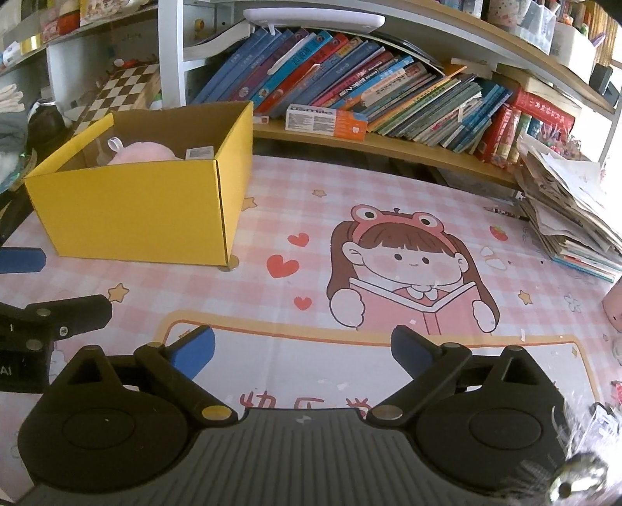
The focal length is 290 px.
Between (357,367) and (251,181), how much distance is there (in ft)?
1.04

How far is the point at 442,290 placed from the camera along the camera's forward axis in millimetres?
302

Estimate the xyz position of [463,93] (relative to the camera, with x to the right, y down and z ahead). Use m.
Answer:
(0.324, -0.331, 0.445)

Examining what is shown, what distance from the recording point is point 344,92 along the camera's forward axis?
48.1cm

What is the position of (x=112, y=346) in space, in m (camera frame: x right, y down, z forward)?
(-0.173, 0.080, 0.216)

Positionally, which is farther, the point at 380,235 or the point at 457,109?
the point at 457,109

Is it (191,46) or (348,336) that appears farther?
(191,46)

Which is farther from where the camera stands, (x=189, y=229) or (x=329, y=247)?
(x=329, y=247)

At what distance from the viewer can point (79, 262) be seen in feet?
0.92

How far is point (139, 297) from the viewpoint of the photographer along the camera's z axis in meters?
0.26

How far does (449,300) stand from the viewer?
29.2cm

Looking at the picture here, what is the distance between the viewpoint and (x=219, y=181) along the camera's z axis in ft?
0.75

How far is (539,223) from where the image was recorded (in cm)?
36.5

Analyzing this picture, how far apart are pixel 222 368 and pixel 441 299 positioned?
235 millimetres

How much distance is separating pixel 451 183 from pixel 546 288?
1.318 feet

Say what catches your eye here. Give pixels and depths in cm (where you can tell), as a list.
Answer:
- yellow cardboard box [136, 209]: 24.1 cm
- pink plush toy [142, 151]: 25.7 cm
- pink checked desk mat [350, 187]: 44.4 cm
- labelled packet [199, 152]
- toothpaste carton [327, 120]: 47.7 cm

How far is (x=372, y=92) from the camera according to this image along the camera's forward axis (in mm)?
481

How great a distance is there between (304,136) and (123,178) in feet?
1.16
